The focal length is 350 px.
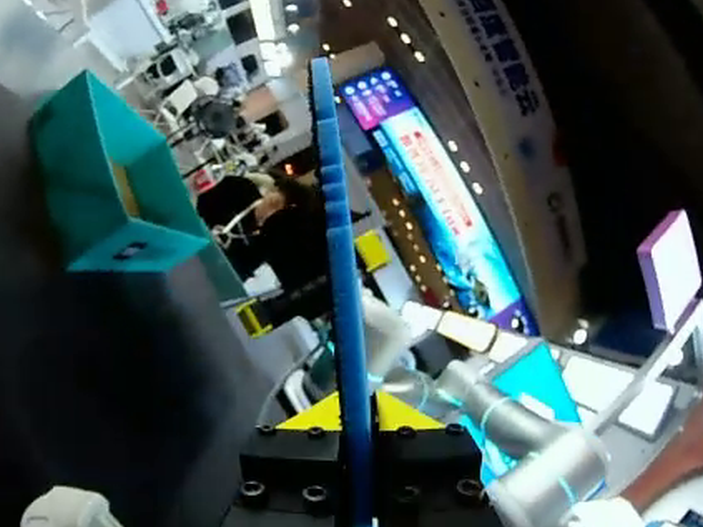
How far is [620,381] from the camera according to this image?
2.378 metres

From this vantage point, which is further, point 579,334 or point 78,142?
point 579,334

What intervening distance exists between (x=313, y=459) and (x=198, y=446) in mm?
560

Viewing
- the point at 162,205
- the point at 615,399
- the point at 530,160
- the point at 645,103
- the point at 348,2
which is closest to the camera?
the point at 162,205

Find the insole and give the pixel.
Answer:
(339,349)

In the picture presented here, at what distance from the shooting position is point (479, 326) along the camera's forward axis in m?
5.614

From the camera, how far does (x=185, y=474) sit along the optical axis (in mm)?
412

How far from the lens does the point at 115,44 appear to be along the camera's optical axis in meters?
0.979

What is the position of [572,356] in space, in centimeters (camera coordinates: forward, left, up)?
(345.7, -259.2, -111.3)

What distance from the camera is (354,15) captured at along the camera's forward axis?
6.199 m

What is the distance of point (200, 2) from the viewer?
3979mm

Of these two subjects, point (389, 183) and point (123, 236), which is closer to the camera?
point (123, 236)

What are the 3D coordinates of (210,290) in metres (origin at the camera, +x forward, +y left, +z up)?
(0.989, 0.421, -0.080)

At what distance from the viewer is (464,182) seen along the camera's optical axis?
6.673m

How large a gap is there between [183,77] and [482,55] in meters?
4.552

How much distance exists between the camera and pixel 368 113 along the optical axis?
22.280 feet

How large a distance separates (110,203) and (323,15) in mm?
7800

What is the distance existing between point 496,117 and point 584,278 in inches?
130.25
